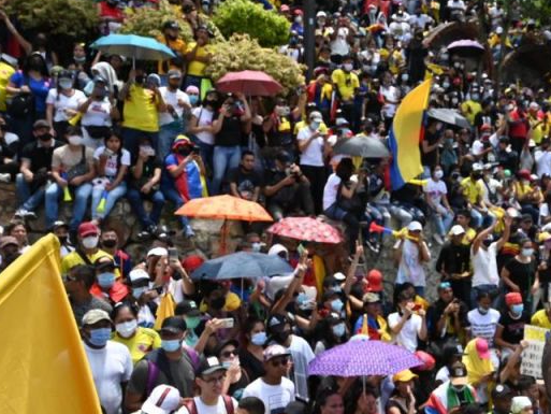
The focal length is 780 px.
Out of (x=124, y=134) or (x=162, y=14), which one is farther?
(x=162, y=14)

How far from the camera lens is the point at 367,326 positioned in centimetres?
832

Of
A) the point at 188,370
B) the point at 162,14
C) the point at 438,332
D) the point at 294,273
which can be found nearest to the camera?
the point at 188,370

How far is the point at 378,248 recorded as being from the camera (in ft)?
35.8

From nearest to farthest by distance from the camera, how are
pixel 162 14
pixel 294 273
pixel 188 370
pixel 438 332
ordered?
pixel 188 370 → pixel 294 273 → pixel 438 332 → pixel 162 14

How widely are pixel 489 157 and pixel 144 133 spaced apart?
26.3 feet

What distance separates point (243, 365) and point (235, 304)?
0.93m

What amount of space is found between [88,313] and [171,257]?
2.73 m

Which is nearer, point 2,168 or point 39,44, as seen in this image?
point 2,168

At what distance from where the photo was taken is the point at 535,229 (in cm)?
1294

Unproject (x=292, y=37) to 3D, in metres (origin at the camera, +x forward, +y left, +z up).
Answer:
(17.22, -0.42, 3.66)

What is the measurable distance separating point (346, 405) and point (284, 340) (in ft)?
2.70

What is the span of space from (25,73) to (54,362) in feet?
33.2

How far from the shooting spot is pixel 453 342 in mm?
8166

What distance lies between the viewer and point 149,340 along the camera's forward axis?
21.7 ft

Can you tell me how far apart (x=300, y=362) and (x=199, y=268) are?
154cm

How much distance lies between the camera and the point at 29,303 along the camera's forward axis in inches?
94.5

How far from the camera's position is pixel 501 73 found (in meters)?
24.6

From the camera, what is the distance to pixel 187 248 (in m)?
10.4

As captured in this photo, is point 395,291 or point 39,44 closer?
point 395,291

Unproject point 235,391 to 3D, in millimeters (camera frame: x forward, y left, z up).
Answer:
(6713, 317, -1565)

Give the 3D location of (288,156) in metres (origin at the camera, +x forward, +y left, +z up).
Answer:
(11.66, -0.22, 0.74)

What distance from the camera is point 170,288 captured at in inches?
318
